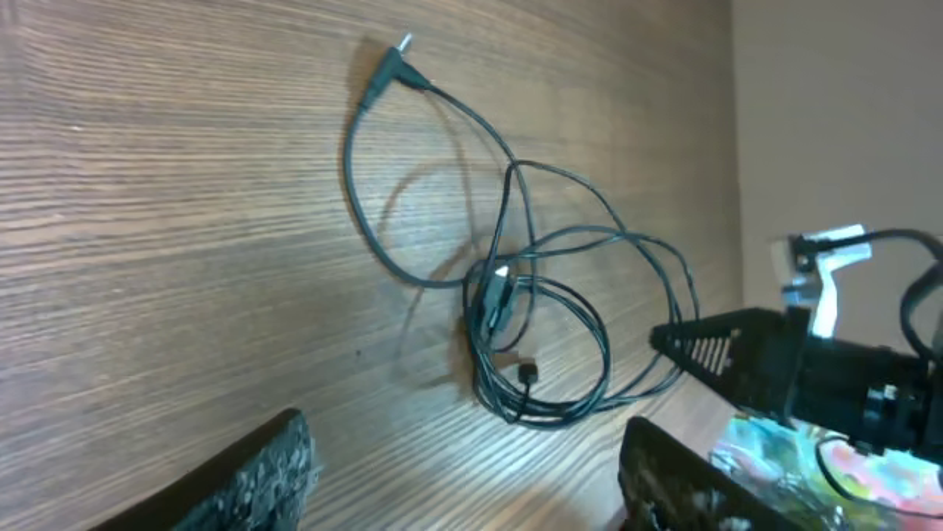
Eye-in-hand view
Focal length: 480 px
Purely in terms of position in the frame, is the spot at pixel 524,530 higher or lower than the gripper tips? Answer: The spot at pixel 524,530 is lower in the frame.
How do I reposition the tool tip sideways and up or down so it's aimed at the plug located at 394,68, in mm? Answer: About 45 millimeters left and 54 millimeters up.
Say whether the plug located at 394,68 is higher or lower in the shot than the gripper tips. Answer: The plug located at 394,68 is higher in the shot.
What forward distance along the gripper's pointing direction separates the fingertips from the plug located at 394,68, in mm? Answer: 225 millimeters more.
